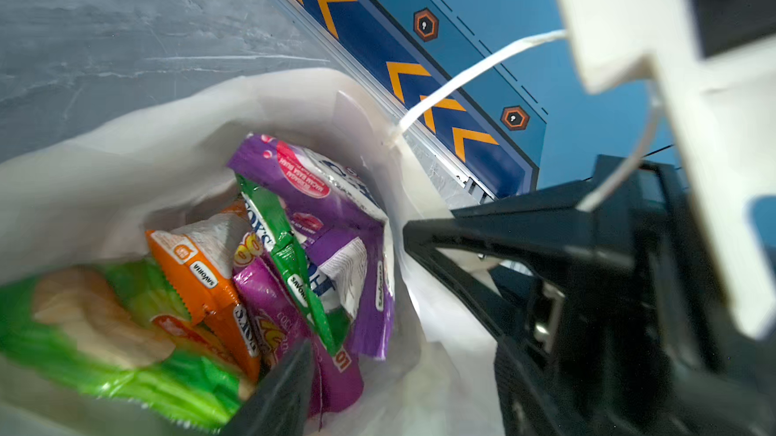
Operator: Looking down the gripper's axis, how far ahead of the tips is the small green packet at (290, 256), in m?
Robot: Still 0.100 m.
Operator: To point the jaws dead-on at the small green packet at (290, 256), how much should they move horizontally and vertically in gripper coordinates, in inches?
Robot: It's 3.0 in to the left and 1.7 in down in the gripper's frame.
